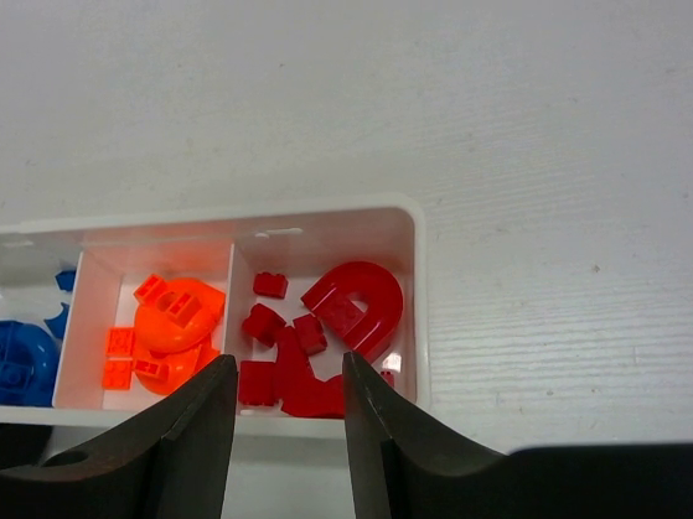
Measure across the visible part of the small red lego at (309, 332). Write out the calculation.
Real size ≈ 1.9 cm
Opposite edges: (304, 316), (317, 353)
Apparent size = √((317 − 304)² + (353 − 316)²) = 39 px
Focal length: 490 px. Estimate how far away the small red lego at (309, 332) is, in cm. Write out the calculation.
Depth = focal length × real size ÷ apparent size = 490 × 1.9 ÷ 39 = 23.9 cm
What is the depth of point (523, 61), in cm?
27.3
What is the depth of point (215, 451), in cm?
11.1
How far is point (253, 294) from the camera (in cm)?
25.7
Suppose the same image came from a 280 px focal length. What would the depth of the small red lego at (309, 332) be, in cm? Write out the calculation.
Depth = focal length × real size ÷ apparent size = 280 × 1.9 ÷ 39 = 13.6 cm
